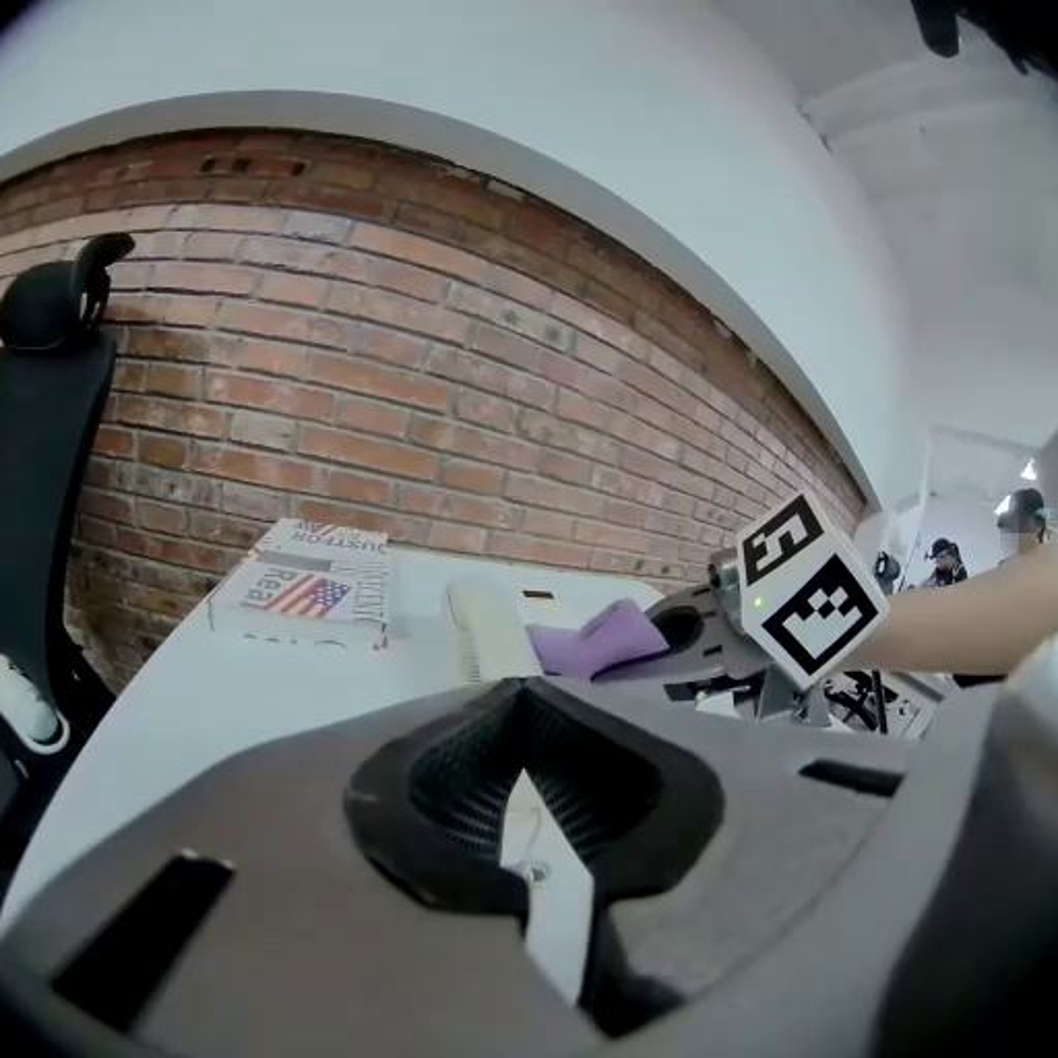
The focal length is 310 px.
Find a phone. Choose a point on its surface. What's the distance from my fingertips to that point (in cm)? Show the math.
Where the fingertips would meet: at (536, 670), depth: about 11.0 cm
Phone: at (482, 631), depth: about 22.9 cm
Ahead = object depth - fingertip depth = 22.9 - 11.0 = 11.9 cm
Right of the fingertips: about -3.3 cm
Down from the fingertips: about 2.6 cm
Distance = sqrt(ahead^2 + right^2 + down^2) = sqrt(11.9^2 + (-3.3)^2 + 2.6^2) = 12.6 cm
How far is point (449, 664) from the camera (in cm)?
29.6
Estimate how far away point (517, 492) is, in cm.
59.4
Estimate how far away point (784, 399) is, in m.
0.812
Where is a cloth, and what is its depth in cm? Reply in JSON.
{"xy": [585, 641], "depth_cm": 21.7}
